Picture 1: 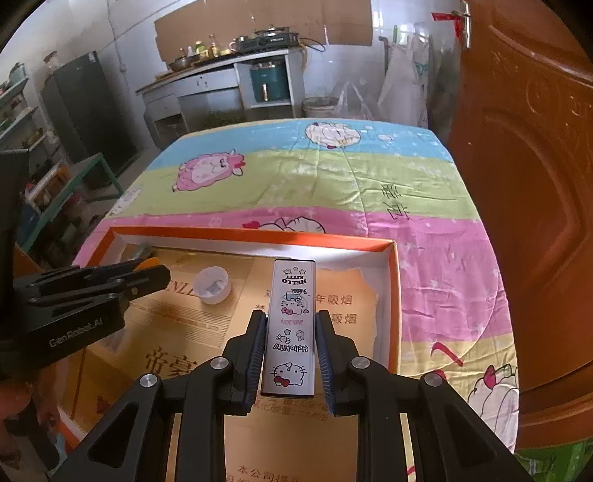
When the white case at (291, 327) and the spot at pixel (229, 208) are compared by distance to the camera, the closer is the white case at (291, 327).
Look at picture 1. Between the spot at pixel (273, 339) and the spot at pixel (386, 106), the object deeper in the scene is the spot at pixel (386, 106).
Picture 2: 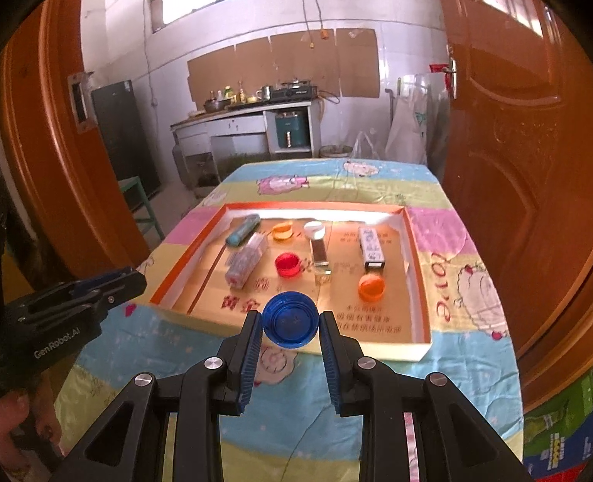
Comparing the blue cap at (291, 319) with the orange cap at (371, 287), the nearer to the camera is the blue cap.
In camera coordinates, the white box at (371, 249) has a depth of 0.289 m.
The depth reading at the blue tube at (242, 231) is 0.354 m.
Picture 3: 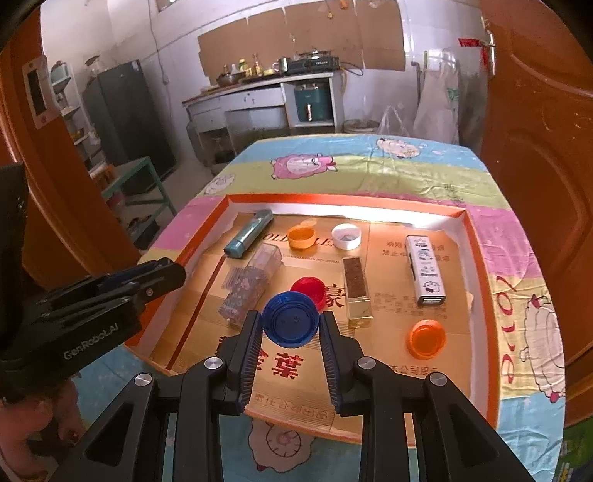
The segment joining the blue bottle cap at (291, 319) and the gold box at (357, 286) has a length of 0.078 m.
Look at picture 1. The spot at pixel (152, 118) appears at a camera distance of 1.490 m.
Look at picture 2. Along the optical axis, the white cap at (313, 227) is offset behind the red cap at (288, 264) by 0.051 m.
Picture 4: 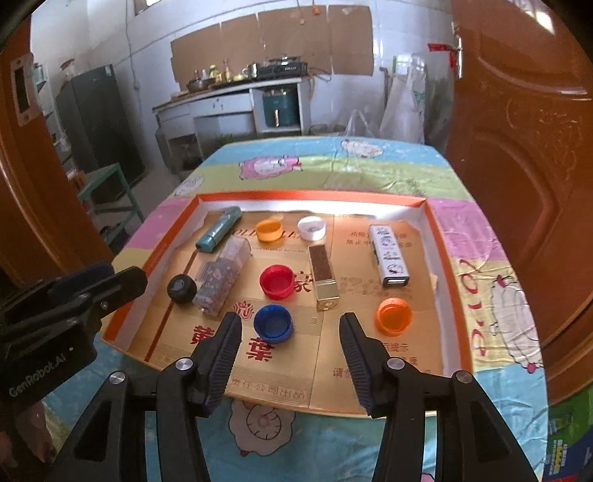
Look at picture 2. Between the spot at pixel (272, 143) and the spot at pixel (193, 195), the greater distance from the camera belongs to the spot at pixel (193, 195).
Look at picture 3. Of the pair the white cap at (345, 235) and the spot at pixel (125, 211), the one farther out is the spot at pixel (125, 211).
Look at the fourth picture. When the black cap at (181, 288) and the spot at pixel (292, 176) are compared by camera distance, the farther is the spot at pixel (292, 176).
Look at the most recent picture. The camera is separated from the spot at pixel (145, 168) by 2.395 m.
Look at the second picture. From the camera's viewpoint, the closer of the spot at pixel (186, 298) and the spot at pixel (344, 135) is the spot at pixel (186, 298).
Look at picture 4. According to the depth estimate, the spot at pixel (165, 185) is 1.997 m from the camera.
